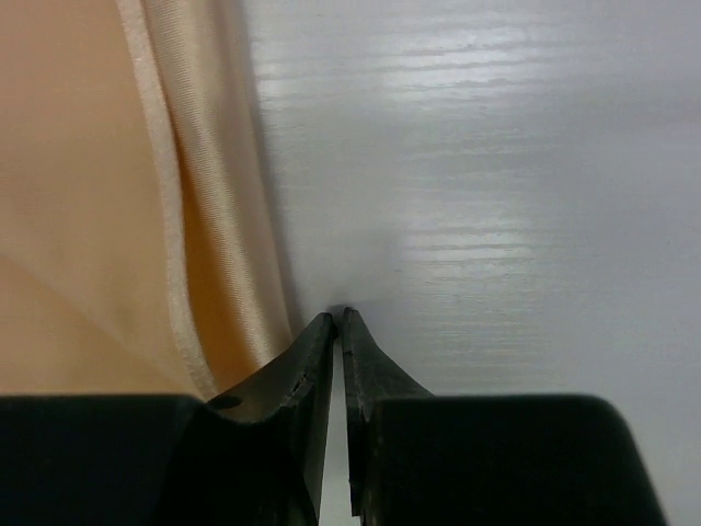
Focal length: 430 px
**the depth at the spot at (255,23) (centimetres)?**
Depth: 12.0 centimetres.

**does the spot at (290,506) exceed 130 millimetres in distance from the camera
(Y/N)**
N

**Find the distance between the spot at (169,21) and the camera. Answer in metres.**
About 0.115 metres.

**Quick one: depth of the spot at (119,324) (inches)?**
It's about 5.9 inches away.

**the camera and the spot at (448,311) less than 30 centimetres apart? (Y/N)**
Y

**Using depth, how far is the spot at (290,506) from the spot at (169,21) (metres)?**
0.121 metres

